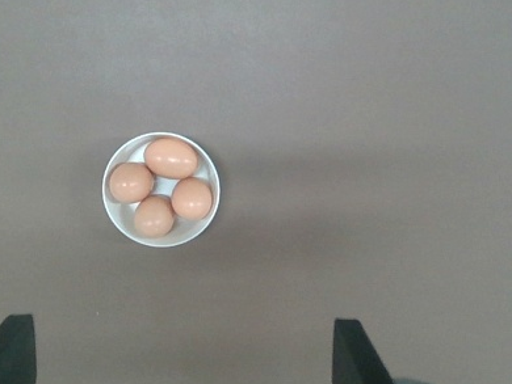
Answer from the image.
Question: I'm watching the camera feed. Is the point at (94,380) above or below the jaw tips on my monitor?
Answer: below

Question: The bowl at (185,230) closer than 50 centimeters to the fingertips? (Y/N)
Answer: Y

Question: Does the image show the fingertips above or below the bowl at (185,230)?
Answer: below

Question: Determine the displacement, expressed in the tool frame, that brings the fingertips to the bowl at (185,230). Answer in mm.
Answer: left 24 millimeters, down 71 millimeters, forward 366 millimeters

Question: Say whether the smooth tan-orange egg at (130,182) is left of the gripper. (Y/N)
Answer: Y

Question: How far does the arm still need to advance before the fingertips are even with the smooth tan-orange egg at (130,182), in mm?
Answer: 348 millimeters

